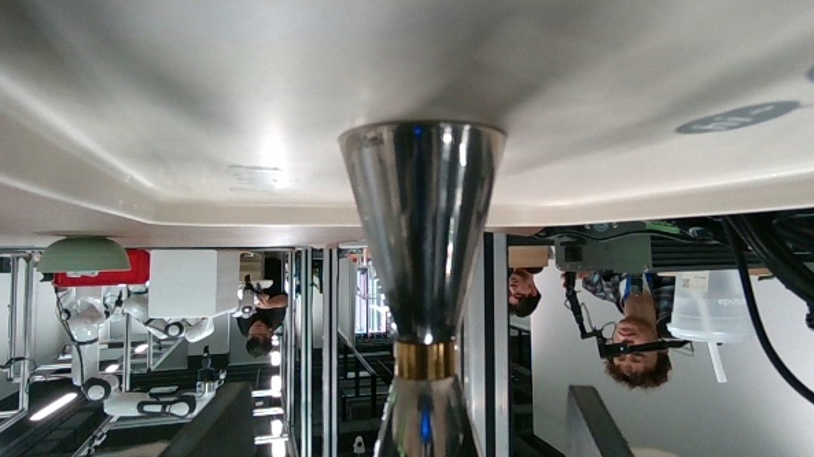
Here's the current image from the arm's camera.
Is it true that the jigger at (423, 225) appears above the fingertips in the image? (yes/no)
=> Yes
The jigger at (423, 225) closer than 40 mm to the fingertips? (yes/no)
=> No
